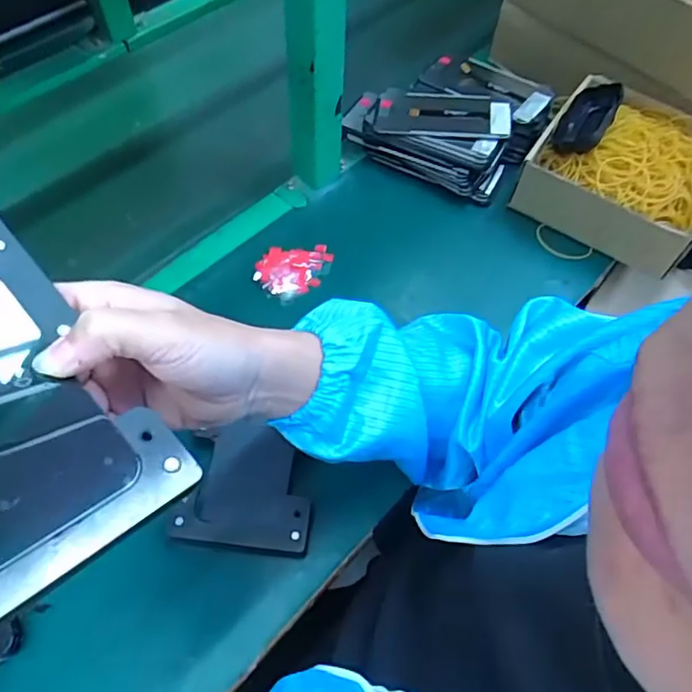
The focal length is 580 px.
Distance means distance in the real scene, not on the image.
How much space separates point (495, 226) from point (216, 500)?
1.446 ft

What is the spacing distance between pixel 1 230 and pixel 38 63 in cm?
66.2

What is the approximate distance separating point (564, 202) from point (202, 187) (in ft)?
1.386

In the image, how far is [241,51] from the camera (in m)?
0.939

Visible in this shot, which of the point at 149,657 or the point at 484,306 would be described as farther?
the point at 484,306

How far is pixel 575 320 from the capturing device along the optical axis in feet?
1.345

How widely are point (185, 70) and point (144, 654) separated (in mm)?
832

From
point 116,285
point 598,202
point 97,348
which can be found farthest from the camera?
point 598,202

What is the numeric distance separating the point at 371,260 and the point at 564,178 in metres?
0.227

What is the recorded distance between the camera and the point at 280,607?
46.7 centimetres

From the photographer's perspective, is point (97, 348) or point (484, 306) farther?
point (484, 306)

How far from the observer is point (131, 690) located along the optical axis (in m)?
0.434

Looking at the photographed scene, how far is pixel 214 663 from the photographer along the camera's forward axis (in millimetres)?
449

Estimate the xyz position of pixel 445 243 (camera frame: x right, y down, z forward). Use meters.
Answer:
(0.115, -0.120, 0.672)

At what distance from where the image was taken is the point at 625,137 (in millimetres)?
639

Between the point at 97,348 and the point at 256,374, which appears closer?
the point at 97,348

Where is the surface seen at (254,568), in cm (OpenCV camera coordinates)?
(-7.6, 18.4, 47.7)

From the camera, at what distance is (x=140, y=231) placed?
65.4 centimetres

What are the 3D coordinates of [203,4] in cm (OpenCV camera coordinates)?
(-21.2, -50.8, 85.8)

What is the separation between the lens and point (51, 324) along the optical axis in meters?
0.268

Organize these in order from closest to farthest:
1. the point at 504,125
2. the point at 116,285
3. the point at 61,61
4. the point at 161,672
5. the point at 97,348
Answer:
the point at 97,348, the point at 116,285, the point at 161,672, the point at 504,125, the point at 61,61

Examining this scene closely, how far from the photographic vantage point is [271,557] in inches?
18.84

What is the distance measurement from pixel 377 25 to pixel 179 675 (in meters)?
0.909
